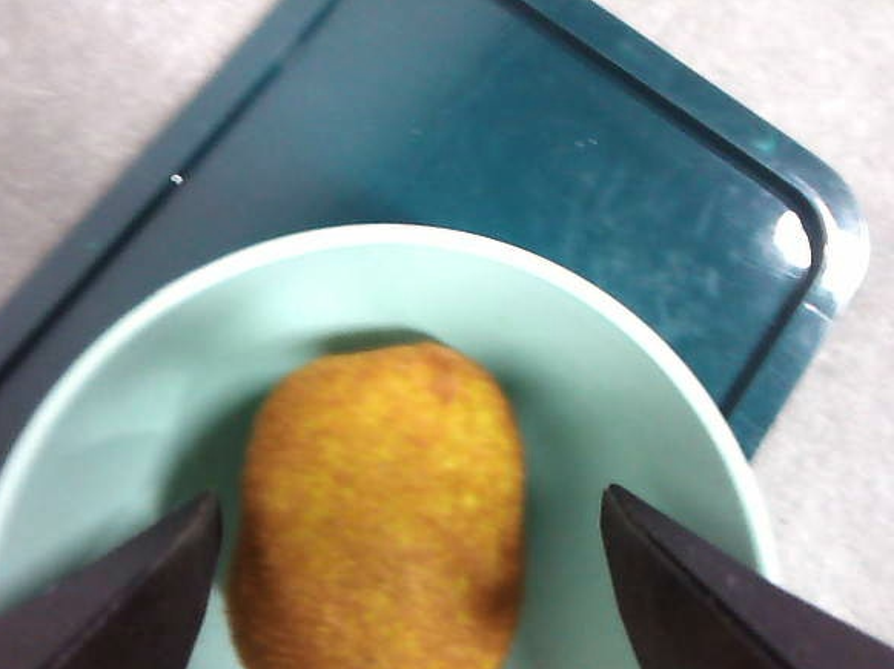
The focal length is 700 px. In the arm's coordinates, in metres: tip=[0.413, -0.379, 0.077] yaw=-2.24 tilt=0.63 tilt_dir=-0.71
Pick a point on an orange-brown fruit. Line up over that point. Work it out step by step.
Orange-brown fruit: at (380, 527)
Spot straight below the gripper: (419, 509)
Offset right in the image ≈ -0.007 m
Offset up in the image ≈ -0.003 m
Image right, in the arm's axes = (cos(yaw), sin(yaw)) = (cos(-2.24), sin(-2.24)) = (-0.620, -0.784)
Image up, in the arm's axes = (-sin(yaw), cos(yaw)) = (0.784, -0.620)
Move = offset right × image right + offset up × image up = -0.007 × (-0.620, -0.784) + (-0.003) × (0.784, -0.620) = (0.002, 0.007) m
Target = tip + move = (0.413, -0.379) + (0.002, 0.007) = (0.415, -0.372) m
Length of the move = √(0.002² + 0.007²) = 0.007 m
Lined up to begin with (within 0.02 m)? 0.007 < 0.02, so yes
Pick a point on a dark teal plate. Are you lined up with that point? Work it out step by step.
Dark teal plate: at (526, 143)
Spot straight below the gripper: (419, 509)
Offset right in the image ≈ 0.030 m
Offset up in the image ≈ 0.094 m
Image right, in the arm's axes = (cos(yaw), sin(yaw)) = (cos(-2.24), sin(-2.24)) = (-0.620, -0.784)
Image up, in the arm's axes = (-sin(yaw), cos(yaw)) = (0.784, -0.620)
Move = offset right × image right + offset up × image up = 0.030 × (-0.620, -0.784) + 0.094 × (0.784, -0.620) = (0.055, -0.082) m
Target = tip + move = (0.413, -0.379) + (0.055, -0.082) = (0.468, -0.461) m
Length of the move = √(0.055² + (-0.082)²) = 0.099 m
Lined up (within 0.02 m)? 0.099 ≥ 0.02, so no
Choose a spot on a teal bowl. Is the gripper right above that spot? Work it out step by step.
Teal bowl: at (633, 418)
Spot straight below the gripper: (419, 509)
Offset right in the image ≈ 0.038 m
Offset up in the image ≈ 0.015 m
Image right, in the arm's axes = (cos(yaw), sin(yaw)) = (cos(-2.24), sin(-2.24)) = (-0.620, -0.784)
Image up, in the arm's axes = (-sin(yaw), cos(yaw)) = (0.784, -0.620)
Move = offset right × image right + offset up × image up = 0.038 × (-0.620, -0.784) + 0.015 × (0.784, -0.620) = (-0.012, -0.039) m
Target = tip + move = (0.413, -0.379) + (-0.012, -0.039) = (0.401, -0.418) m
Length of the move = √((-0.012)² + (-0.039)²) = 0.041 m
Lined up (within 0.02 m)? 0.041 ≥ 0.02, so no
